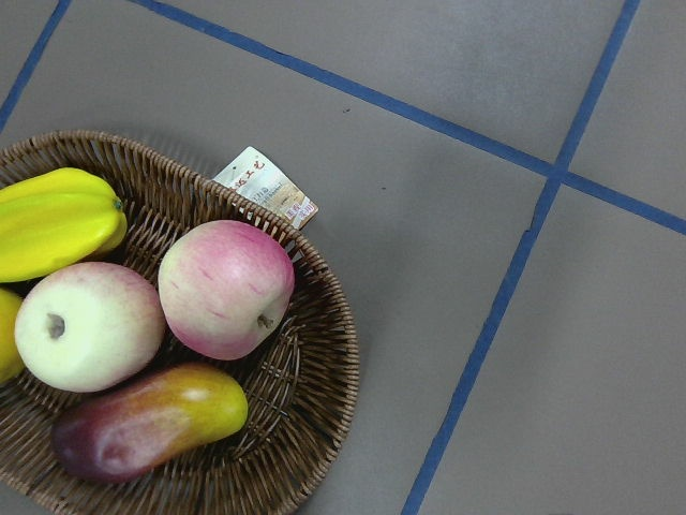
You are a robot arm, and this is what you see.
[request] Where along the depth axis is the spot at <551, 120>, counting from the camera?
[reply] 0.359 meters
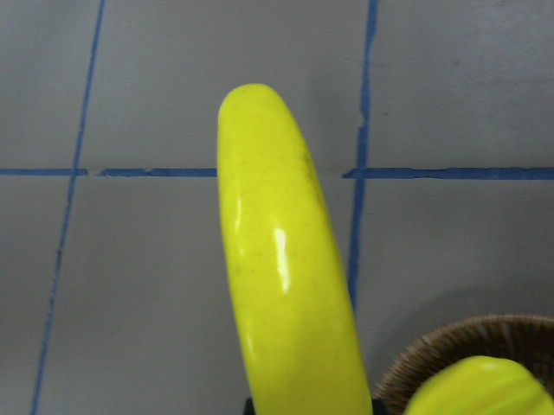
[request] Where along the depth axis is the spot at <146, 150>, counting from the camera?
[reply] 0.501 meters
